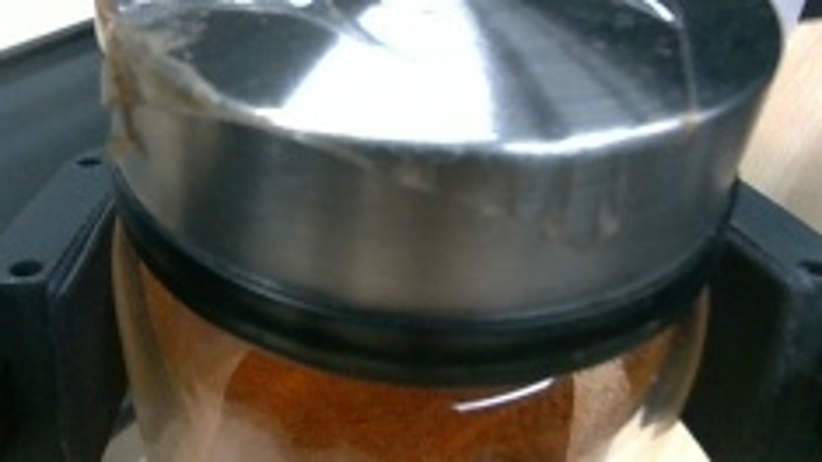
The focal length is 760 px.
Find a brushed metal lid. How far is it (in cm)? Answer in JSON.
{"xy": [438, 71], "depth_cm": 5.6}
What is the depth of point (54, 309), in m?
0.070
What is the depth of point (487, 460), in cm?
6.3
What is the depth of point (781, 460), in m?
0.076
